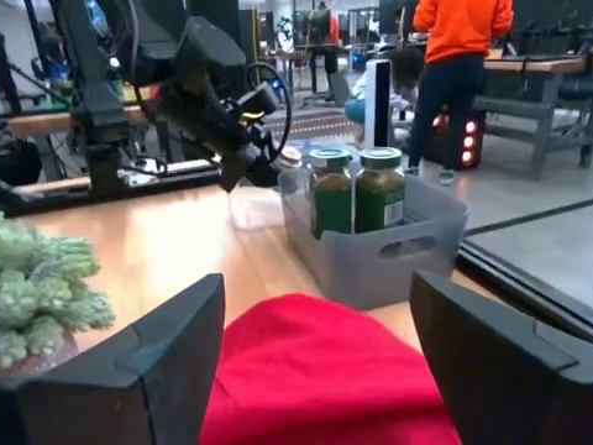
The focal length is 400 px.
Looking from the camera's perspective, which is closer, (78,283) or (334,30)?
(78,283)

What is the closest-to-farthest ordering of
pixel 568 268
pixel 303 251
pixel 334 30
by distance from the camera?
1. pixel 303 251
2. pixel 568 268
3. pixel 334 30

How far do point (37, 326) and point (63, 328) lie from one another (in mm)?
22

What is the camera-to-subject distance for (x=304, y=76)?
4.43 metres

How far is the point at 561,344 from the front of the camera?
0.07 metres

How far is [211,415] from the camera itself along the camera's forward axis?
0.22 m

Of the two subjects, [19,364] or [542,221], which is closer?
[19,364]

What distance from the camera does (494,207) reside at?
280.8cm

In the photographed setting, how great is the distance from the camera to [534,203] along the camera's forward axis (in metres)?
2.84

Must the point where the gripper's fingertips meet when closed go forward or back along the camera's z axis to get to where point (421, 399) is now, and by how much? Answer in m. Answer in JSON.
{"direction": "forward", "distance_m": 0.094}

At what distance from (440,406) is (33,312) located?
0.752 ft

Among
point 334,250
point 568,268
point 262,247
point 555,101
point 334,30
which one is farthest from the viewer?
point 334,30

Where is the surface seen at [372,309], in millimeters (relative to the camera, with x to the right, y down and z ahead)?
(71, 81, 375)

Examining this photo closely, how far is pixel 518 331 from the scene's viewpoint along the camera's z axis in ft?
0.24

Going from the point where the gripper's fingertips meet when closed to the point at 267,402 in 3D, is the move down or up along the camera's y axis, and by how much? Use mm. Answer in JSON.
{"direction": "down", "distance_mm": 78}

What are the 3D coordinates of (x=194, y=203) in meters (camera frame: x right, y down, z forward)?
(-0.169, -0.032, 0.657)

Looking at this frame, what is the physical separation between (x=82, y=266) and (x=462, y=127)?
11.513 feet

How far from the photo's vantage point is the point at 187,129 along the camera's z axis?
1.691 feet

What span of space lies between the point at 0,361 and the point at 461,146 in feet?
11.91

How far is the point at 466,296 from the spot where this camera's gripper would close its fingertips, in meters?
0.04

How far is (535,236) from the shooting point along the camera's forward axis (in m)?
2.39

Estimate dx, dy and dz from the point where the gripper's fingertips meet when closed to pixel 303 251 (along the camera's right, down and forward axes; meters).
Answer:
(0.000, 0.013, 0.336)

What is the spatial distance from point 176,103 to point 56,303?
1.081 ft

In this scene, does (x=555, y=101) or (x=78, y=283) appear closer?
(x=78, y=283)

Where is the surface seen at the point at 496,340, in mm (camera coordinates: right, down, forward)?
(36, 21, 73)

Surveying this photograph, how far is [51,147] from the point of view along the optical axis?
213.3 cm

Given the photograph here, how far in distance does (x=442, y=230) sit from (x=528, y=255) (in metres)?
2.17
